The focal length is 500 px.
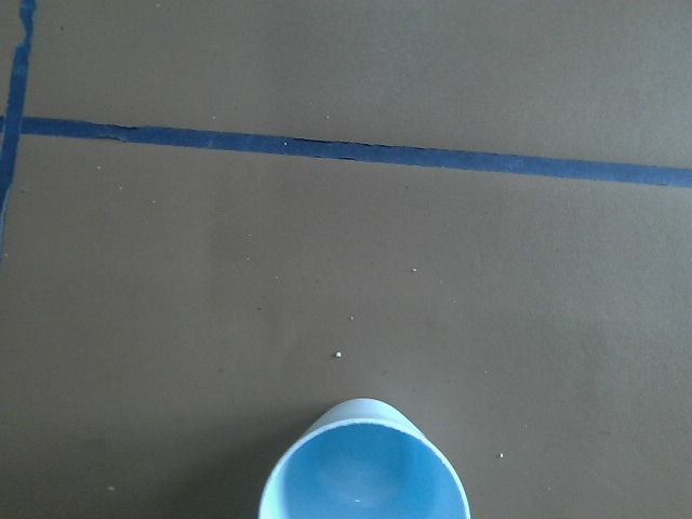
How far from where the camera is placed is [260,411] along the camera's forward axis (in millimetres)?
265

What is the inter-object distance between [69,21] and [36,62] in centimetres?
3.0

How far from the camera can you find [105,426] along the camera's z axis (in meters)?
0.268

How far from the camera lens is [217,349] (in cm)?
26.7

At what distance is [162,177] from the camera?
272 millimetres

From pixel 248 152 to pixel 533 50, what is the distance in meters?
0.164

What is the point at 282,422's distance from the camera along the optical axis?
10.43 inches

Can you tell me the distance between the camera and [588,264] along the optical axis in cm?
26.3

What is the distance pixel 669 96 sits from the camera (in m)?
0.266

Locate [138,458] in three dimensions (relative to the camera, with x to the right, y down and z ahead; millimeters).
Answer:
(-111, 107, 266)

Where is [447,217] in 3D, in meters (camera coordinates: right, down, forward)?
(0.053, -0.021, 0.267)

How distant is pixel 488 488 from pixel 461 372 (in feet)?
0.201

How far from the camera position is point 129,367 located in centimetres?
26.9

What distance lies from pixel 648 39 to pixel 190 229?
0.267 m
